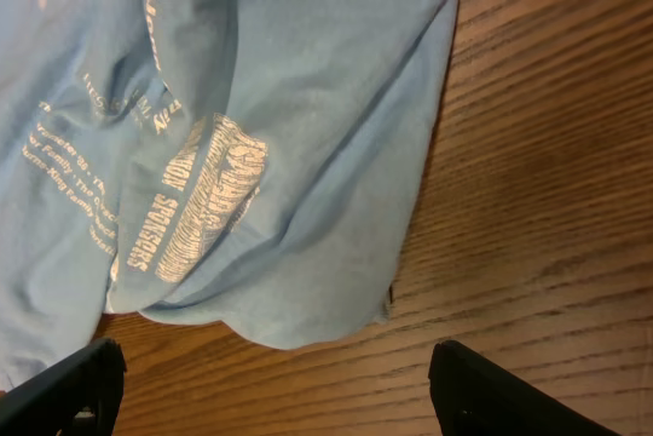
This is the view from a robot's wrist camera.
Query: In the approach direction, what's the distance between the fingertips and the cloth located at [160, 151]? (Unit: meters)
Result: approx. 0.119 m
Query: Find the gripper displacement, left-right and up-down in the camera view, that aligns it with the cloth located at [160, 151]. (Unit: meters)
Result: left: 0.058 m / up: 0.019 m
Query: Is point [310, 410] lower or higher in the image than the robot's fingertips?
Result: lower
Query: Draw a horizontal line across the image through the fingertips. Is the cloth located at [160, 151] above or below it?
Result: above
